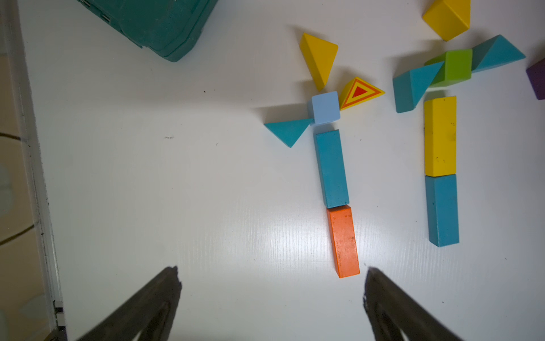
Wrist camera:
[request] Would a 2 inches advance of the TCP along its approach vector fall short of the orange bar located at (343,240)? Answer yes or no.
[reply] yes
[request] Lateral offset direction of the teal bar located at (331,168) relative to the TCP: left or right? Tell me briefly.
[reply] Pretty sure it's right.
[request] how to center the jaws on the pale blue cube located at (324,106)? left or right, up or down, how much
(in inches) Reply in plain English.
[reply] Needs 2.3 inches to the right and 2.0 inches up to point at the pale blue cube located at (324,106).
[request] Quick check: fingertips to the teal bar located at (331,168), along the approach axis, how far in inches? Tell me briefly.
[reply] Looks like 5.9 inches.
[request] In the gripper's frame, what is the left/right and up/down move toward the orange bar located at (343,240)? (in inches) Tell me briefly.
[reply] It's 3.7 inches to the right and 4.1 inches down.
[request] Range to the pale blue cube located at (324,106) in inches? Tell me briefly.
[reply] Maybe 8.4 inches.
